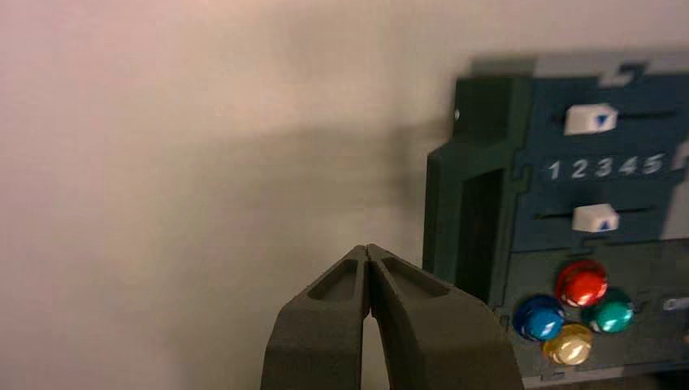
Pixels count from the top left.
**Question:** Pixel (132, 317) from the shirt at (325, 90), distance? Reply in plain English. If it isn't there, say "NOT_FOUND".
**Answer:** NOT_FOUND

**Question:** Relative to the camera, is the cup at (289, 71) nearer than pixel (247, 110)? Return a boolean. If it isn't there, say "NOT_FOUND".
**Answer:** NOT_FOUND

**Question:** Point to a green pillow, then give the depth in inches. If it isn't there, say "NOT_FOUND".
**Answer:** NOT_FOUND

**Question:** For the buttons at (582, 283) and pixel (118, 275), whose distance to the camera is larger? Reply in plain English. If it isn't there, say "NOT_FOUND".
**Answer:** Farther: pixel (118, 275)

